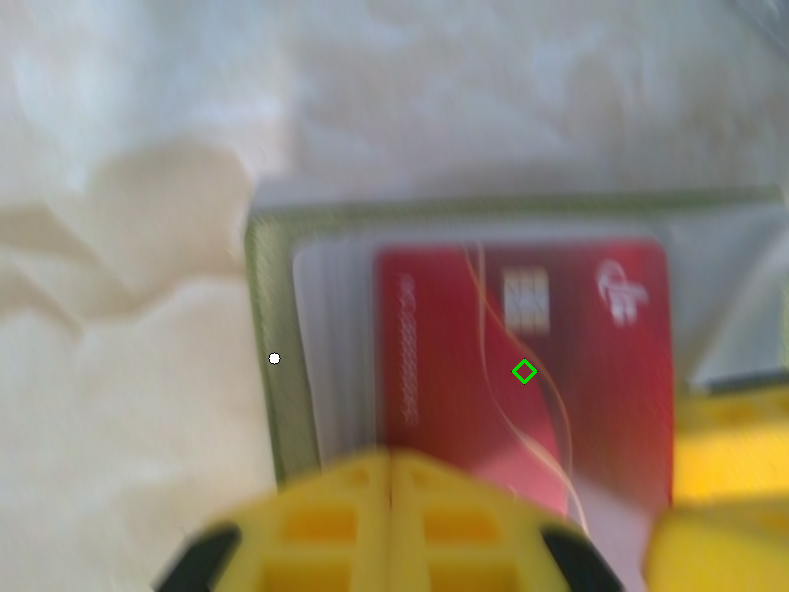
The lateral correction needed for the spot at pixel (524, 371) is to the right.
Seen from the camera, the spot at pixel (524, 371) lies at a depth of 9 cm.
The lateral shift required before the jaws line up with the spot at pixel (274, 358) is 2 cm left.
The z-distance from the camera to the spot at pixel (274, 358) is 9 cm.
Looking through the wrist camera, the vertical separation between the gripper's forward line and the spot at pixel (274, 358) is 2 cm up.
